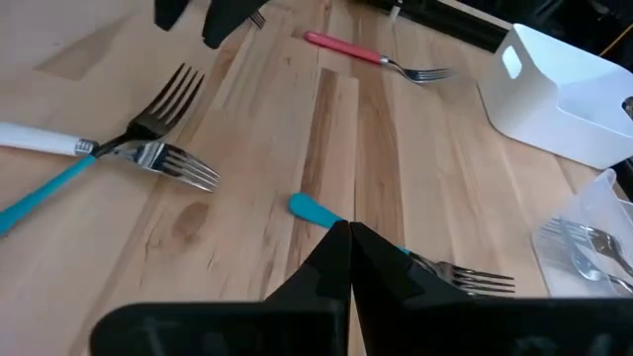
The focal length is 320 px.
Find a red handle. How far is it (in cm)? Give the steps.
Location: (315, 38)
Opposite edges: (304, 34), (379, 58)
Apparent size = sqrt((379 - 304)**2 + (58 - 34)**2) = 79 px
True size ~ 9.6 cm
Depth = focal length * true size / apparent size = 320 * 9.6 / 79 = 38.9 cm
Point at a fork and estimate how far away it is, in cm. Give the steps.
Location: (420, 77)
Opposite edges: (306, 41), (443, 78)
Apparent size = sqrt((443 - 306)**2 + (78 - 41)**2) = 142 px
True size ~ 18.9 cm
Depth = focal length * true size / apparent size = 320 * 18.9 / 142 = 42.6 cm
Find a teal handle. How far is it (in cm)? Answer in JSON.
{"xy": [18, 211], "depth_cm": 17.5}
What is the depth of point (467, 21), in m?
0.553
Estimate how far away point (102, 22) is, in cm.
29.1
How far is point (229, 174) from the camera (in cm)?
23.7
